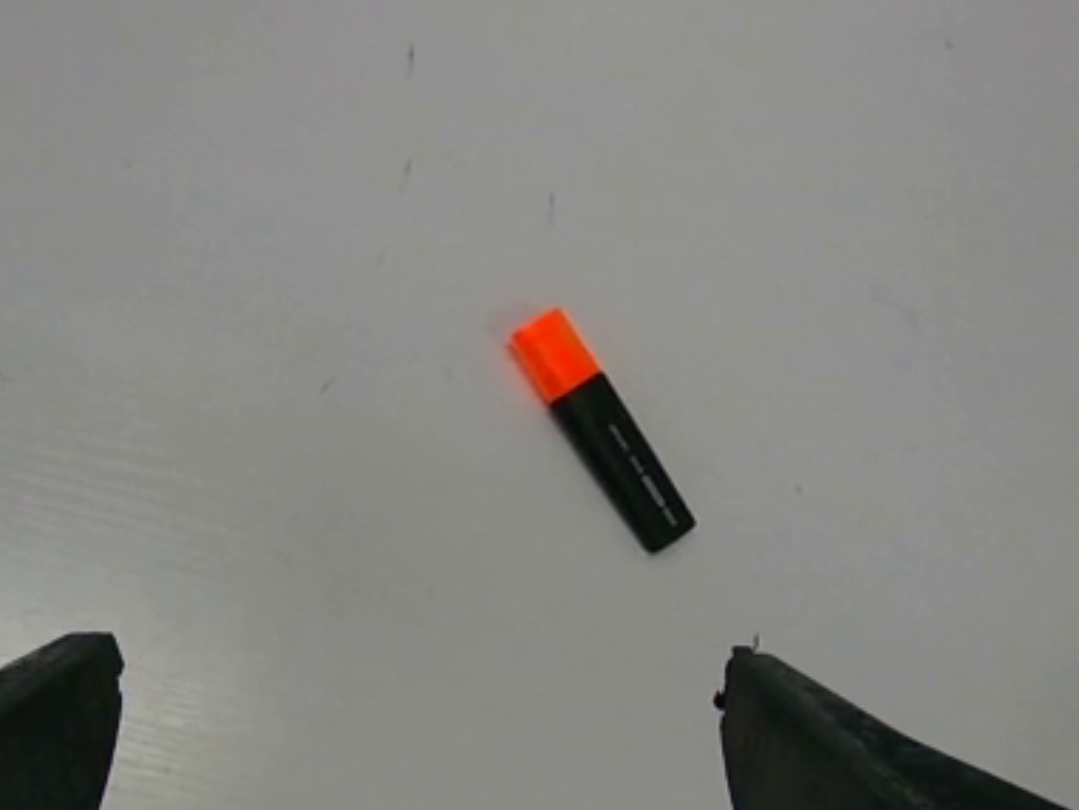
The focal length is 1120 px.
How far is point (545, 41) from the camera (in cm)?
49.6
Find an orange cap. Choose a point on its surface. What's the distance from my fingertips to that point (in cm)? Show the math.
Where the fingertips would meet: at (413, 666), depth ≈ 14.9 cm
Orange cap: at (556, 358), depth ≈ 43.6 cm
Ahead = object depth - fingertip depth = 43.6 - 14.9 = 28.7 cm
Right of the fingertips ≈ 4.4 cm
Down from the fingertips ≈ -8.9 cm
Straight-line distance = √(ahead² + right² + down²) = √(28.7² + 4.4² + (-8.9)²) = 30.4 cm
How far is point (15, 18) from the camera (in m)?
0.425
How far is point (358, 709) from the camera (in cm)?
39.6
